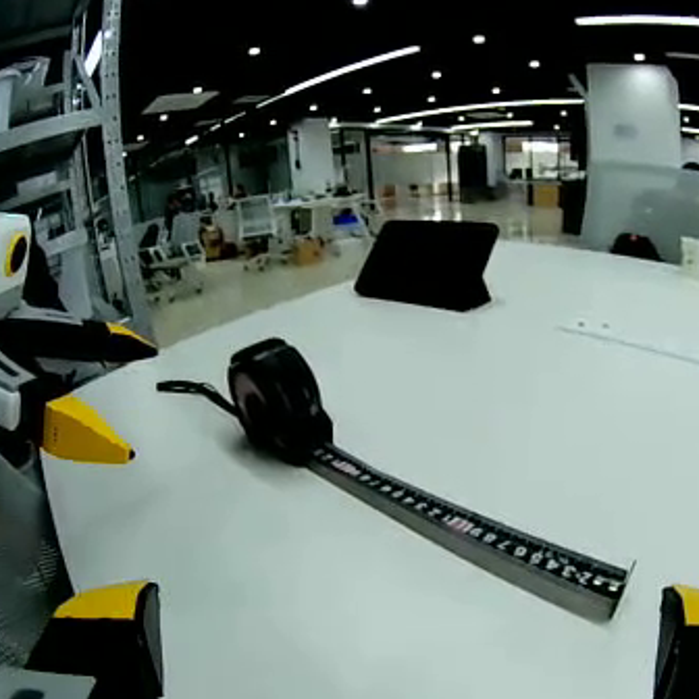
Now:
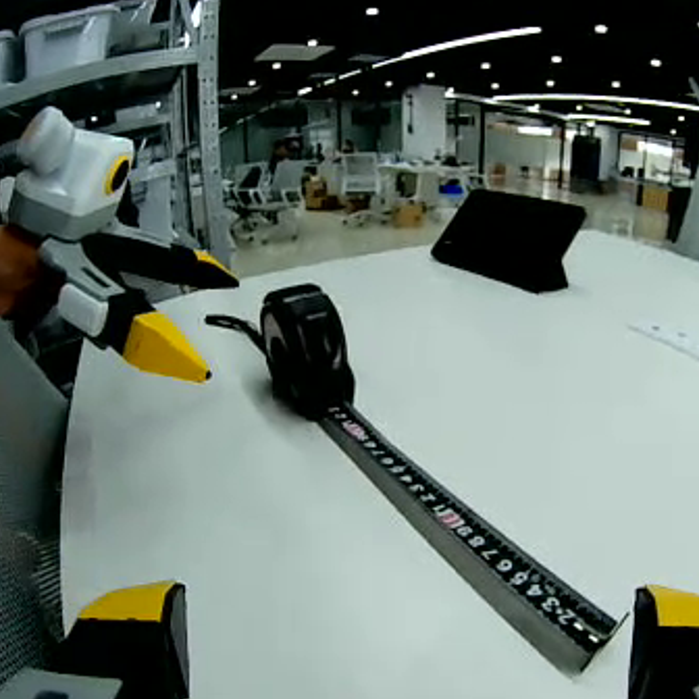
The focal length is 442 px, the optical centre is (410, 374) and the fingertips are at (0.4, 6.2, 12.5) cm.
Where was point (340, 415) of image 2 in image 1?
[326, 456]
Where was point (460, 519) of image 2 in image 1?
[469, 523]
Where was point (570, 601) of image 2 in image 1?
[584, 565]
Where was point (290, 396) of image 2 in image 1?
[275, 447]
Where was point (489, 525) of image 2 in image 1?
[497, 522]
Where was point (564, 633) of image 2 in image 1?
[587, 590]
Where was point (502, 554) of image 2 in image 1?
[515, 542]
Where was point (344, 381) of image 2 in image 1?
[322, 425]
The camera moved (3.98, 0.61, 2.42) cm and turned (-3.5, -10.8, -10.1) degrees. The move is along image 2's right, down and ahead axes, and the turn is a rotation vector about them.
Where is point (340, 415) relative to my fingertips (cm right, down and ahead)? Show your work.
Match in image 1: (326, 456)
Lens distortion: small
Corrected for the turn = (326, 456) rotated by (3.5, 10.8, 10.1) degrees = (400, 419)
Disparity in x = 400 - 340 = 60 px
Pixels from centre = 400 - 410 = -10 px
Depth = (focal length × move right - pixels from centre × move ahead) / disparity = (442 × 3.98 - (-10) × 2.42) / 60 = (1759.16 - (-24.2)) / 60 = 1783.36 / 60 = 29.7 cm
Right of the camera = (x - centre x) × depth / focal length = (340 - 410) × 29.7 / 442 = -4.7 cm
Down from the camera = (y - centre y) × depth / focal length = (415 - 374) × 29.7 / 442 = 2.8 cm
Offset = (right, down, depth) - fingertips = (-4.7, 2.8, 29.7) - (0.4, 6.2, 12.5) = (-5.1, -3.4, 17.2) cm
Would the fingertips close on that exact spot? no
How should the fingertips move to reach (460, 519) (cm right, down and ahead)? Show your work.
Match in image 1: (469, 523)
Lens distortion: small
Corrected for the turn = (469, 523) rotated by (3.5, 10.8, 10.1) degrees = (529, 514)
Disparity in x = 529 - 460 = 69 px
Pixels from centre = 529 - 410 = 119 px
Depth = (focal length × move right - pixels from centre × move ahead) / disparity = (442 × 3.98 - 119 × 2.42) / 69 = (1759.16 - 287.98) / 69 = 1471.18 / 69 = 21.3 cm
Right of the camera ≈ 2.5 cm
Down from the camera ≈ 7.3 cm
Offset = (right, down, depth) - fingertips = (2.5, 7.3, 21.3) - (0.4, 6.2, 12.5) = (2.1, 1.1, 8.8) cm
Would the fingertips close on that exact spot? no
